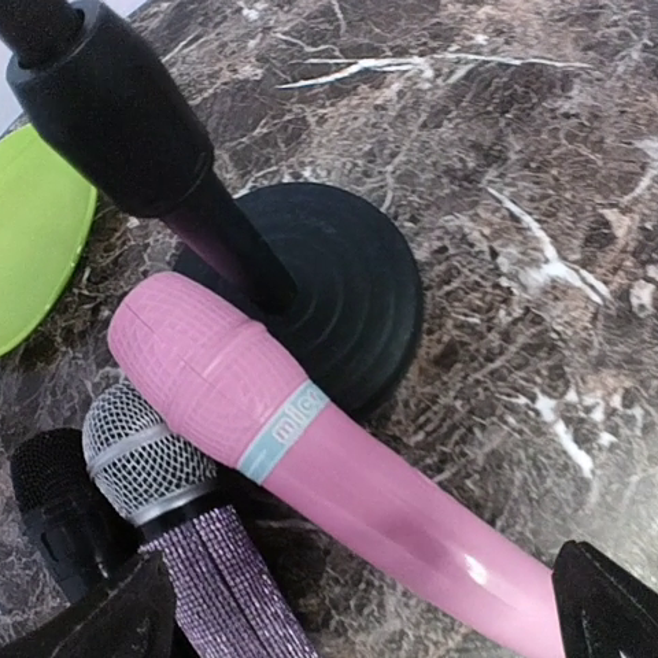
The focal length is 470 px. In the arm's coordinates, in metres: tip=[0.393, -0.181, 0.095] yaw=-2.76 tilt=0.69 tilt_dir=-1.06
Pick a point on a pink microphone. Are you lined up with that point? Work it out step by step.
Pink microphone: pixel (340, 473)
Spot straight below the gripper: (380, 546)
Gap right in the picture ≈ -0.010 m
Gap up in the picture ≈ 0.022 m
Picture right, in the arm's axes = (cos(yaw), sin(yaw)) = (cos(-2.76), sin(-2.76)) = (-0.928, -0.372)
Picture up, in the arm's axes = (-sin(yaw), cos(yaw)) = (0.372, -0.928)
Move = gap right × picture right + gap up × picture up = -0.010 × (-0.928, -0.372) + 0.022 × (0.372, -0.928) = (0.017, -0.017) m
Goal = tip + move = (0.393, -0.181) + (0.017, -0.017) = (0.410, -0.198) m
Distance to move = √(0.017² + (-0.017)²) = 0.024 m
Lined up (within 0.02 m)? 0.024 ≥ 0.02, so no
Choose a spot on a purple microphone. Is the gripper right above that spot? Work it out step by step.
Purple microphone: pixel (222, 591)
Spot straight below the gripper: (380, 546)
Gap right in the picture ≈ -0.053 m
Gap up in the picture ≈ -0.019 m
Picture right, in the arm's axes = (cos(yaw), sin(yaw)) = (cos(-2.76), sin(-2.76)) = (-0.928, -0.372)
Picture up, in the arm's axes = (-sin(yaw), cos(yaw)) = (0.372, -0.928)
Move = gap right × picture right + gap up × picture up = -0.053 × (-0.928, -0.372) + (-0.019) × (0.372, -0.928) = (0.042, 0.037) m
Goal = tip + move = (0.393, -0.181) + (0.042, 0.037) = (0.435, -0.144) m
Distance to move = √(0.042² + 0.037²) = 0.056 m
Lined up (within 0.02 m)? 0.056 ≥ 0.02, so no
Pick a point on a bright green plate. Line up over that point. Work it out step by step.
Bright green plate: pixel (3, 252)
Spot straight below the gripper: (380, 546)
Gap right in the picture ≈ -0.218 m
Gap up in the picture ≈ 0.134 m
Picture right, in the arm's axes = (cos(yaw), sin(yaw)) = (cos(-2.76), sin(-2.76)) = (-0.928, -0.372)
Picture up, in the arm's axes = (-sin(yaw), cos(yaw)) = (0.372, -0.928)
Move = gap right × picture right + gap up × picture up = -0.218 × (-0.928, -0.372) + 0.134 × (0.372, -0.928) = (0.252, -0.043) m
Goal = tip + move = (0.393, -0.181) + (0.252, -0.043) = (0.645, -0.224) m
Distance to move = √(0.252² + (-0.043)²) = 0.256 m
Lined up before moving (within 0.02 m)? 0.256 ≥ 0.02, so no
